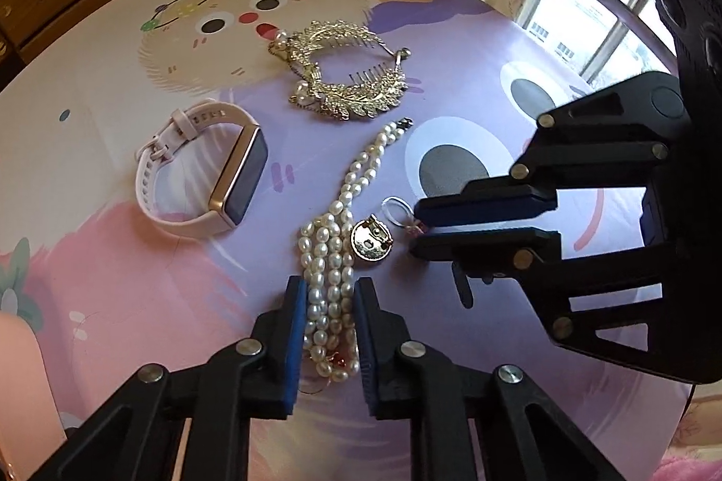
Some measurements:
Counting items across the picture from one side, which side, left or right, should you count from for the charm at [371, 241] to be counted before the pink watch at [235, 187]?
Right
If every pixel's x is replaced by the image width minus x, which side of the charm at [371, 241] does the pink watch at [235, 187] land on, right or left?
Right
